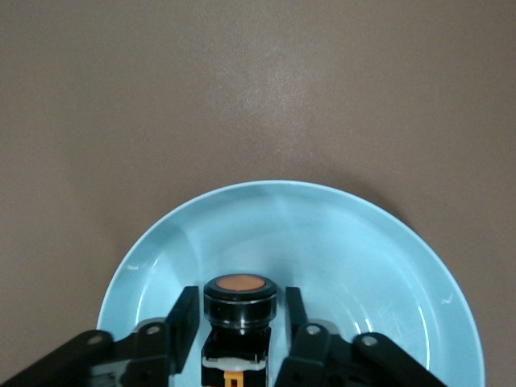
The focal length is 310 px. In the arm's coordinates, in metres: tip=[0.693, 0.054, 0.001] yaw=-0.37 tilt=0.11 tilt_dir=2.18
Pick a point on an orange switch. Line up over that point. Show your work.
Orange switch: pixel (239, 300)
Where the gripper would land: (240, 315)
Offset right in the picture: about 0.004 m
Offset up in the picture: about 0.019 m
Picture right, in the arm's axes = (cos(yaw), sin(yaw)) = (cos(-0.37), sin(-0.37)) = (0.932, -0.362)
Picture up, in the arm's axes = (-sin(yaw), cos(yaw)) = (0.362, 0.932)
Move = offset right * picture right + offset up * picture up = 0.004 * (0.932, -0.362) + 0.019 * (0.362, 0.932) = (0.011, 0.016) m
New position = tip + move = (0.693, 0.054) + (0.011, 0.016) = (0.704, 0.070) m
Distance to move = sqrt(0.011^2 + 0.016^2) = 0.019 m
Lined up to begin with (within 0.02 m)? 0.019 < 0.02, so yes
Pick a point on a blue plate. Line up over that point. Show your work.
Blue plate: pixel (339, 241)
Where the gripper would land: (240, 315)
Offset right in the picture: about 0.051 m
Offset up in the picture: about 0.039 m
Picture right, in the arm's axes = (cos(yaw), sin(yaw)) = (cos(-0.37), sin(-0.37)) = (0.932, -0.362)
Picture up, in the arm's axes = (-sin(yaw), cos(yaw)) = (0.362, 0.932)
Move = offset right * picture right + offset up * picture up = 0.051 * (0.932, -0.362) + 0.039 * (0.362, 0.932) = (0.062, 0.018) m
New position = tip + move = (0.693, 0.054) + (0.062, 0.018) = (0.755, 0.072) m
Distance to move = sqrt(0.062^2 + 0.018^2) = 0.065 m
Lined up to begin with (within 0.02 m)? 0.065 >= 0.02, so no
